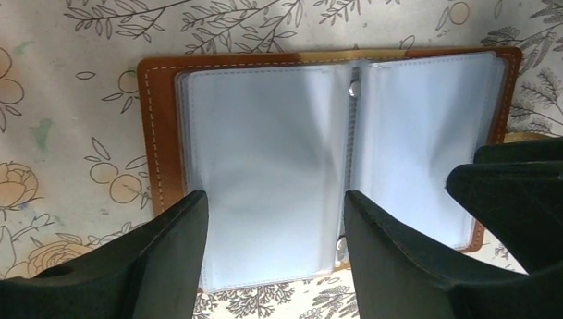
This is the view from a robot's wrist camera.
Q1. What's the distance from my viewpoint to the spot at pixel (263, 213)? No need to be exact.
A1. around 0.17 metres

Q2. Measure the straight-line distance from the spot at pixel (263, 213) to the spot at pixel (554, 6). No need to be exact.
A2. around 0.15 metres

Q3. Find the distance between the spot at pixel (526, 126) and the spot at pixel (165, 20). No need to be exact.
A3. around 0.17 metres

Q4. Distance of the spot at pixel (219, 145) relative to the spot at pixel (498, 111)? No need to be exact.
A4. around 0.13 metres

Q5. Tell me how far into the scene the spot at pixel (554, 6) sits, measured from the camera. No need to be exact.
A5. around 0.17 metres

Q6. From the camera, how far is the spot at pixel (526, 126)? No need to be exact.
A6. around 0.19 metres

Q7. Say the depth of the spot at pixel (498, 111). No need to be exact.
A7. around 0.18 metres

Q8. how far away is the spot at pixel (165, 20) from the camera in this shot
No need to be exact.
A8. around 0.13 metres

